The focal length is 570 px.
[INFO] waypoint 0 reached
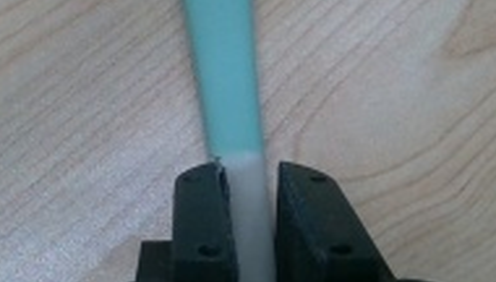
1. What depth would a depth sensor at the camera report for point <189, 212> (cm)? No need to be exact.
about 8 cm
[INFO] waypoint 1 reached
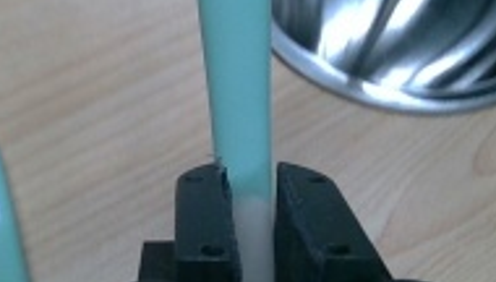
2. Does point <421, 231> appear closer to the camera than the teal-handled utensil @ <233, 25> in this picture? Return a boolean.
false
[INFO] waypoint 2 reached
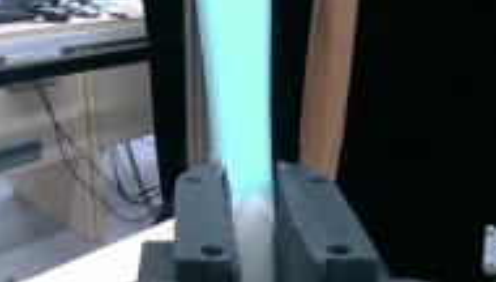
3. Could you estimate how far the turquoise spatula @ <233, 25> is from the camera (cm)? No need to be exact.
about 11 cm
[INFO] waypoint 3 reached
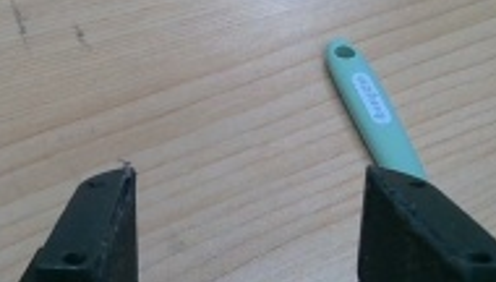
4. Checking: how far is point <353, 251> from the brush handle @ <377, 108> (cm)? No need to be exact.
about 5 cm
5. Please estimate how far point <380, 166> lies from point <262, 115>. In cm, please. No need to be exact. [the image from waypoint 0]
about 3 cm
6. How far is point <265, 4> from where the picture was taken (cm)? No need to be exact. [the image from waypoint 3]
about 24 cm
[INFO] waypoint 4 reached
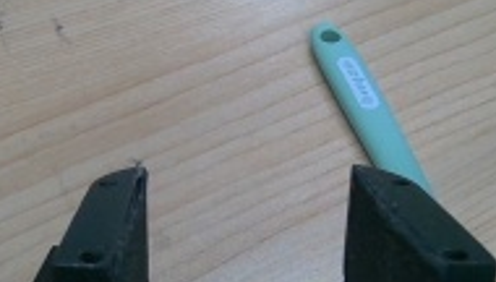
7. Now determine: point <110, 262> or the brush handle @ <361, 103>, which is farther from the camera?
the brush handle @ <361, 103>
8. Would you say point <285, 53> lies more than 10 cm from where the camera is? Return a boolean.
true
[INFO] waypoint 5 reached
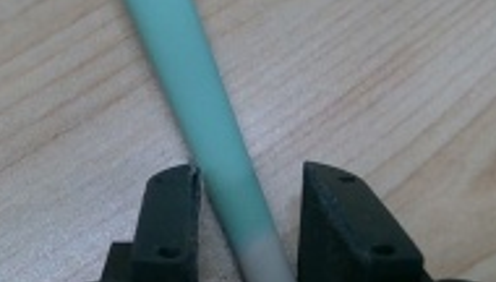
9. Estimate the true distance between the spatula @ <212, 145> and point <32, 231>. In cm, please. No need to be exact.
about 4 cm
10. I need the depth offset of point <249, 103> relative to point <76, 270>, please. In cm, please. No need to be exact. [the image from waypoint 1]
about -8 cm
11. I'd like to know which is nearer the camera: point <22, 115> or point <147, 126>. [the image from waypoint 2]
point <22, 115>
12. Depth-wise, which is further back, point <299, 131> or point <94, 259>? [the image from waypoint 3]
point <299, 131>
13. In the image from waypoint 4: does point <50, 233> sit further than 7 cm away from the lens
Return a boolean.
true
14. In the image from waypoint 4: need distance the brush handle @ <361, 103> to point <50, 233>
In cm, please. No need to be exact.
about 11 cm
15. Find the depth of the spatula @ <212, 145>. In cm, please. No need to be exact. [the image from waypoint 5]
about 11 cm
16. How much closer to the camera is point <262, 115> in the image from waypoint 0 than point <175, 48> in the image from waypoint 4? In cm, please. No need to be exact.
10 cm
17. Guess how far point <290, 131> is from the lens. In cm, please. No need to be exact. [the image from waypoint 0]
about 12 cm
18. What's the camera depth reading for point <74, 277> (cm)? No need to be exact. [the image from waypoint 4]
about 7 cm
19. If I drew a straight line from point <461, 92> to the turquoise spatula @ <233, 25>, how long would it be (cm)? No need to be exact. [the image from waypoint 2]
about 95 cm
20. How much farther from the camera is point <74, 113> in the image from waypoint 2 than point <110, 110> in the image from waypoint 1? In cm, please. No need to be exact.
147 cm
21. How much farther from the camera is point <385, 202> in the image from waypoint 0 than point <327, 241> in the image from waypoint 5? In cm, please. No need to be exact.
3 cm
